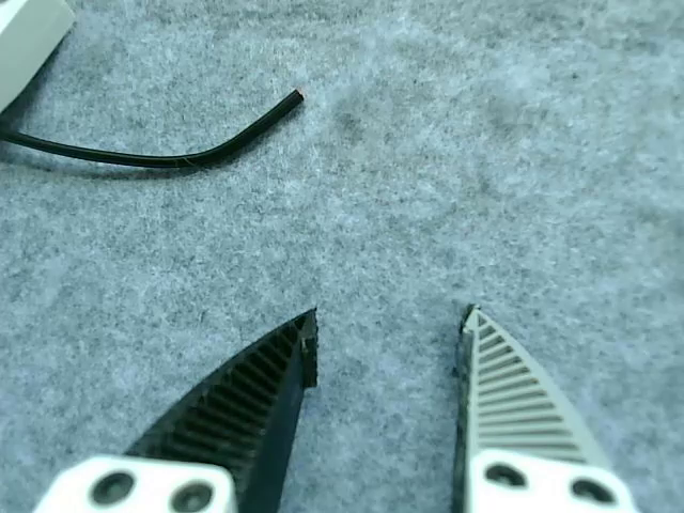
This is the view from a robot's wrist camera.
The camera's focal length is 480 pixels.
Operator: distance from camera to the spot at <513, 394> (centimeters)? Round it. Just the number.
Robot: 9
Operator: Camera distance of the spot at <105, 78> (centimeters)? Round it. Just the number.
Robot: 16
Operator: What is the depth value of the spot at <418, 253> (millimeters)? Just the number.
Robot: 126
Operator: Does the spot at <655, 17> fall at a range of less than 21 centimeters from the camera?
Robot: Yes
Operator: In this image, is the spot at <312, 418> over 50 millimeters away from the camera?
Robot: Yes
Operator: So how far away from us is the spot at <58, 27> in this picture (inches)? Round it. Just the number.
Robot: 6
